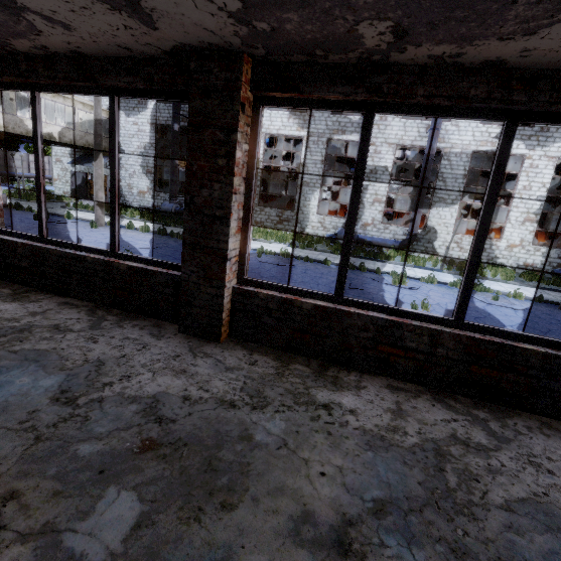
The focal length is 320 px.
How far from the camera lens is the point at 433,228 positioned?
2082 centimetres

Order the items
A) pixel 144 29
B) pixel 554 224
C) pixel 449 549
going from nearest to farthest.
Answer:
1. pixel 449 549
2. pixel 144 29
3. pixel 554 224

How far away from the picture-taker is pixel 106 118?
25.5 meters

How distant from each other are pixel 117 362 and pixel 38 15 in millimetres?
3377

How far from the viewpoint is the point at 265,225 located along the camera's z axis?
24104mm

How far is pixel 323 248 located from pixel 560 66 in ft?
56.9

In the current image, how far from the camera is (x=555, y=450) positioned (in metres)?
2.85

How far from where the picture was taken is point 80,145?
23839mm

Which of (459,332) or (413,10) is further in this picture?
(459,332)

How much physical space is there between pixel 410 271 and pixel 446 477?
14.8m

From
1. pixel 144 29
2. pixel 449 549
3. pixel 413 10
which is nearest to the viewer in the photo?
pixel 449 549

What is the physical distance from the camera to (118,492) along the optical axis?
2.05 meters

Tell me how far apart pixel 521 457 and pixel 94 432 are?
3448 millimetres

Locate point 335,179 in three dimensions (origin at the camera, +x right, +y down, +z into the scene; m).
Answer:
(6.89, -12.48, 39.29)

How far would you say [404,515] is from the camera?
6.90 feet

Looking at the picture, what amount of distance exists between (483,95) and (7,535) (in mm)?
4580

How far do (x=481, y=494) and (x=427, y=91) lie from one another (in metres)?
3.37

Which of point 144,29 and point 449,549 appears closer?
point 449,549

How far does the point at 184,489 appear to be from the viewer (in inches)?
82.9

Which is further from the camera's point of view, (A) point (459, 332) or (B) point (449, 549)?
(A) point (459, 332)

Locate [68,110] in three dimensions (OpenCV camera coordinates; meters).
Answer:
(-17.12, -13.85, 26.11)

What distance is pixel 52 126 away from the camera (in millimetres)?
21696

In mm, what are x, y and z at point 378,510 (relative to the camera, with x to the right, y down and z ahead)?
(637, 1484, 2119)
